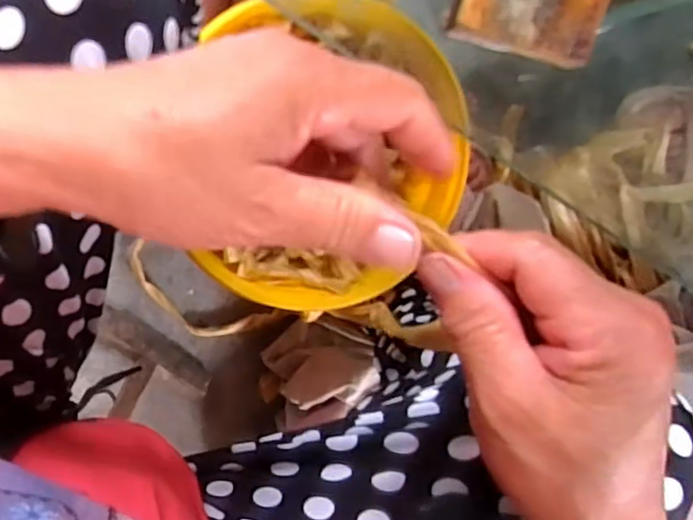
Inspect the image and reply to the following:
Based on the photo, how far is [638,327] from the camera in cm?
21.9

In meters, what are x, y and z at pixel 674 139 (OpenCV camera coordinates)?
(0.356, -0.142, 0.799)

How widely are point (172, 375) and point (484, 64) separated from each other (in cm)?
53.0

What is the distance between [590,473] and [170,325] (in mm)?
577

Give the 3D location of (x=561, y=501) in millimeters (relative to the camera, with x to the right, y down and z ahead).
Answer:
(63, 75, 223)

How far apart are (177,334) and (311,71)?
59.8 centimetres

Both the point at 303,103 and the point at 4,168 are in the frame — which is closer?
the point at 4,168

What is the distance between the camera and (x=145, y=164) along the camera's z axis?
16.4 centimetres

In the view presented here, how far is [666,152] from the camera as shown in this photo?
80.1 centimetres

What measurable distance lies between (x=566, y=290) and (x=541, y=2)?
0.436ft

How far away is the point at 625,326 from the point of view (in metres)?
0.22

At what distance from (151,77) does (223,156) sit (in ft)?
0.10

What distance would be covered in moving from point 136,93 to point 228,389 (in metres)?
0.62

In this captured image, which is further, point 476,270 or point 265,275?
point 265,275

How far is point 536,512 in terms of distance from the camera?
0.752 feet

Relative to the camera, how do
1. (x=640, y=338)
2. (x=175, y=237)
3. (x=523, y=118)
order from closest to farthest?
(x=175, y=237)
(x=640, y=338)
(x=523, y=118)

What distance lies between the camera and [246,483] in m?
0.39

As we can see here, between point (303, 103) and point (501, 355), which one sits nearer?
point (303, 103)

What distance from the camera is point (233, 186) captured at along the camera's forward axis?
174 mm

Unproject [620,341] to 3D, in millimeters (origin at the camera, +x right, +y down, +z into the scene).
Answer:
(80, 24, 217)

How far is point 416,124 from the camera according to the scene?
20.8 centimetres

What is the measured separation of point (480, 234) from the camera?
23.9 centimetres

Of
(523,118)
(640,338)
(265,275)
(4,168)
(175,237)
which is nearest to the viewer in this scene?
(4,168)
